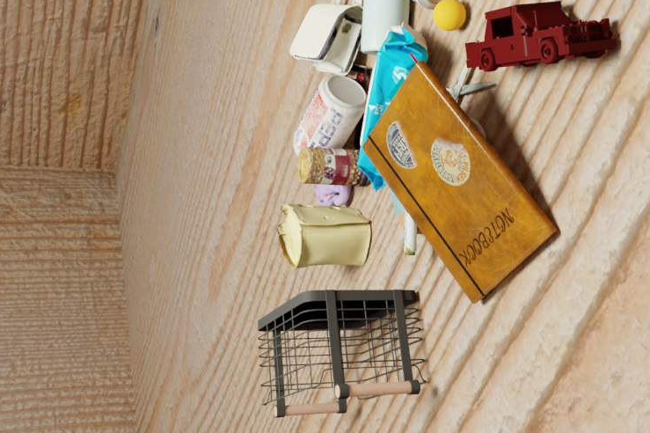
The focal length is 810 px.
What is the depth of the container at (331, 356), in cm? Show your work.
Opposite edges: (259, 358), (423, 358)
Physical span ~ 21.9 cm
Span in the image = 423 - 259 = 164 px
Depth = focal length * physical span / span in the image = 810 * 21.9 / 164 = 108.2 cm
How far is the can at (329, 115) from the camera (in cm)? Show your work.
Opposite edges: (339, 75), (295, 155)
Physical span ~ 13.9 cm
Span in the image = sqrt((339 - 295)**2 + (155 - 75)**2) = 91 px
Depth = focal length * physical span / span in the image = 810 * 13.9 / 91 = 123.7 cm
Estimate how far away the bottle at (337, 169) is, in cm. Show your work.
Opposite edges: (297, 171), (366, 174)
Physical span ~ 10.2 cm
Span in the image = sqrt((366 - 297)**2 + (174 - 171)**2) = 69 px
Depth = focal length * physical span / span in the image = 810 * 10.2 / 69 = 119.7 cm
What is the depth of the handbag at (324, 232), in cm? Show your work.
Opposite edges: (277, 235), (371, 235)
Physical span ~ 14.3 cm
Span in the image = 371 - 277 = 94 px
Depth = focal length * physical span / span in the image = 810 * 14.3 / 94 = 123.2 cm
